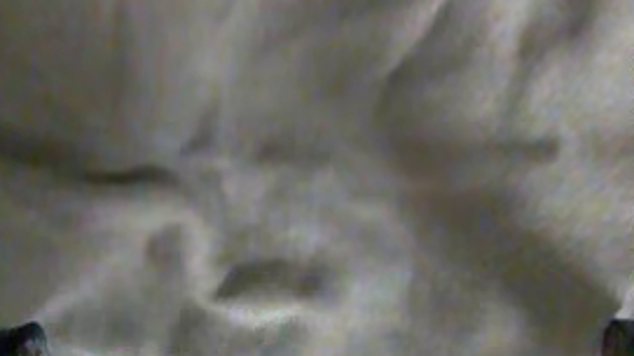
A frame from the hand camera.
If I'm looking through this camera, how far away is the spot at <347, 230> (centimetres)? About 11.7 cm.
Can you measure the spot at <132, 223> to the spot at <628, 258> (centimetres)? About 8.1 cm.
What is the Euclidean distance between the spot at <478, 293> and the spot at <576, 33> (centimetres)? About 4.4 cm.
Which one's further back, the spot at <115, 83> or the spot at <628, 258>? The spot at <628, 258>.
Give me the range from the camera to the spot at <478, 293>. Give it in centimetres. About 12.5 cm.
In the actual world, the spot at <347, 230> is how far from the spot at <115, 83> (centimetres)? About 4.1 cm.
